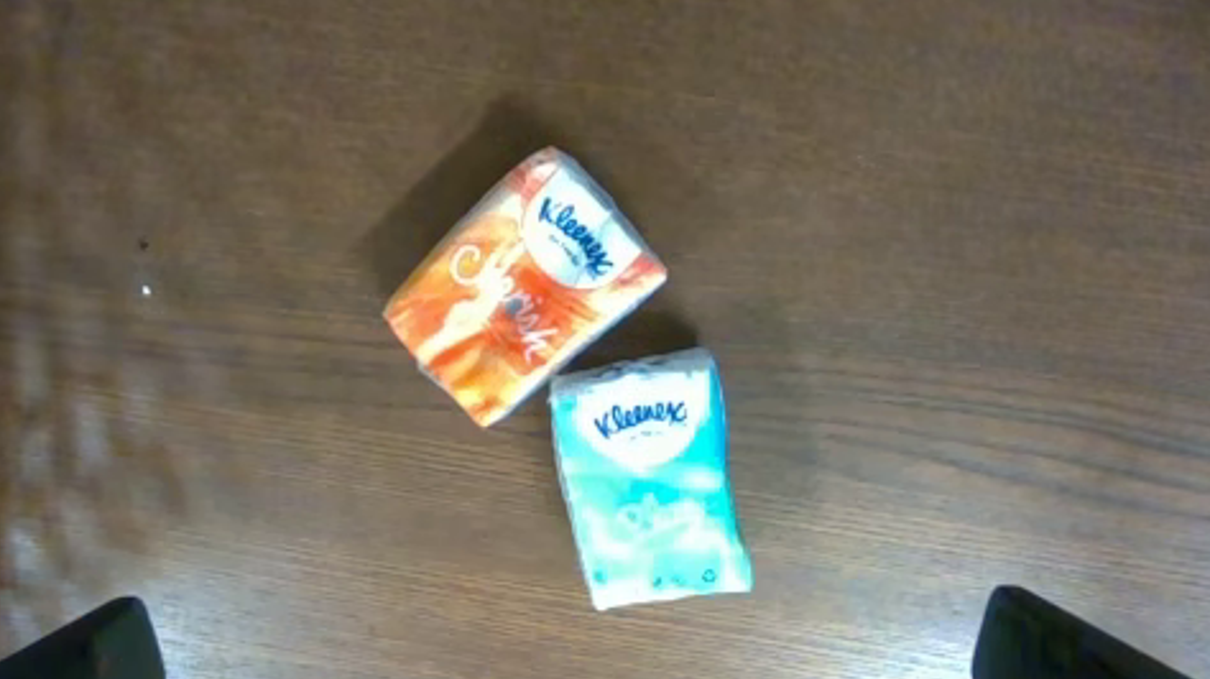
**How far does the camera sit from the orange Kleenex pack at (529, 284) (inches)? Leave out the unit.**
9.9

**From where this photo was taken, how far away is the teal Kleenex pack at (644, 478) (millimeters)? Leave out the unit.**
254

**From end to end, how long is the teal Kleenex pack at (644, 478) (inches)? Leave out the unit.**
3.0

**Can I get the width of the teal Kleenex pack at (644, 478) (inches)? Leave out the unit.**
2.0

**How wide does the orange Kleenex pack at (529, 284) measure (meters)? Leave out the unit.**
0.053

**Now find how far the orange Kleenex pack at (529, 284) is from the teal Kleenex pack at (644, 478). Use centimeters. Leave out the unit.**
6.9

